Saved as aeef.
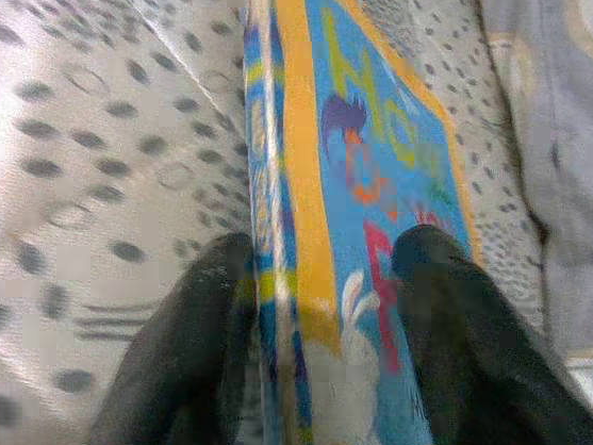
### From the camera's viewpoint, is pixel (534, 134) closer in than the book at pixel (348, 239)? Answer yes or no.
No.

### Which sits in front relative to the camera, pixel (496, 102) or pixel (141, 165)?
Pixel (141, 165).

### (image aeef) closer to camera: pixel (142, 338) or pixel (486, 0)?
Pixel (142, 338).

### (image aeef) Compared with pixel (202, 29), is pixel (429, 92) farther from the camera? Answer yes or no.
Yes.

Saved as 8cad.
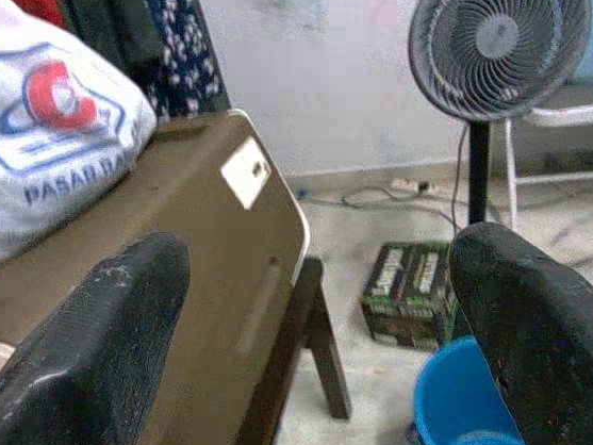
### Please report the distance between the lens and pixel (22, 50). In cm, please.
38.0 cm.

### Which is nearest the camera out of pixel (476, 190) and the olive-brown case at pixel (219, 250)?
The olive-brown case at pixel (219, 250).

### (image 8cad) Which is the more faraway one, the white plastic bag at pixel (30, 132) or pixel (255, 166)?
Pixel (255, 166).

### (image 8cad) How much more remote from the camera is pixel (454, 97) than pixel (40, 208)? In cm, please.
33.4 cm.

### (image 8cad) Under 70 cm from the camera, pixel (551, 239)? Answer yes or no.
No.

